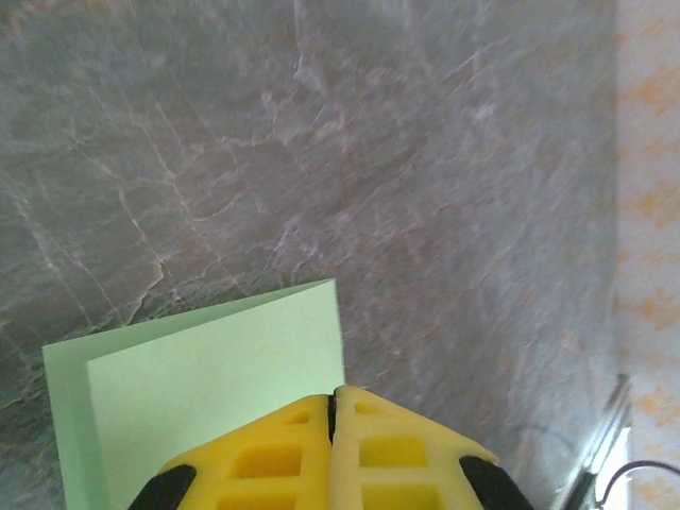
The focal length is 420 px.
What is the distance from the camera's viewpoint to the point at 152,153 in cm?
11.2

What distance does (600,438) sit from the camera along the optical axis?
491mm

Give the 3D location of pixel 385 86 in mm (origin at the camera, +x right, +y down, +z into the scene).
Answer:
(22, -74, 181)

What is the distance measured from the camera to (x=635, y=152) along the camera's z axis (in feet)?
1.751

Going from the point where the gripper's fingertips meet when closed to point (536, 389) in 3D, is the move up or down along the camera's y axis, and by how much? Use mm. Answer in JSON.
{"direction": "down", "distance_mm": 70}

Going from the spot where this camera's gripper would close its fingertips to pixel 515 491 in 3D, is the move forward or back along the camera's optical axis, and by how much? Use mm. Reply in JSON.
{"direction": "back", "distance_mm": 39}

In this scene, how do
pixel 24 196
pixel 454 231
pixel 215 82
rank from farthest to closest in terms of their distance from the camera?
pixel 454 231, pixel 215 82, pixel 24 196

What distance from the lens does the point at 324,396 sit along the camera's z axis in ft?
0.284

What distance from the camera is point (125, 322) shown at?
109mm

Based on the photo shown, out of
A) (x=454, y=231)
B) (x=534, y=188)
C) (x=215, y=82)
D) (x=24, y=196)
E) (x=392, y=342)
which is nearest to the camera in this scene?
(x=24, y=196)

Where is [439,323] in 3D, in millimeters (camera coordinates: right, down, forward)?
(55, 36, 220)

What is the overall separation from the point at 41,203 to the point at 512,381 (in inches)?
11.58

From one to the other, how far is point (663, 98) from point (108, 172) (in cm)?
63.4

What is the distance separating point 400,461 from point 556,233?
331 mm

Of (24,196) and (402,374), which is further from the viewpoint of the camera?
(402,374)

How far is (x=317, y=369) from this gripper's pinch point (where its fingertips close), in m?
0.038

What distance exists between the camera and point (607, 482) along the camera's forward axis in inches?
19.83

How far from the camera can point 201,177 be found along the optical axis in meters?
0.122

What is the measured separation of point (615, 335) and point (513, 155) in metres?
0.377

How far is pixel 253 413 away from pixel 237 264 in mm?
46

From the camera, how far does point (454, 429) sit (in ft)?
0.775

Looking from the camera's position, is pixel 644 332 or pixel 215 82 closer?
pixel 215 82

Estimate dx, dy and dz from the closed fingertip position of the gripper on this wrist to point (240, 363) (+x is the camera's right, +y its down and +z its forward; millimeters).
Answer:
(-25, -7, 13)

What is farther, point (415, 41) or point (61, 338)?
point (415, 41)

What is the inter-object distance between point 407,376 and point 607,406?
45.0 cm

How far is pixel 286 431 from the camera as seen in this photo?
0.239 feet

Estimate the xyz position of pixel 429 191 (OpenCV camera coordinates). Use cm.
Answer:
(4.7, -3.2, 20.9)
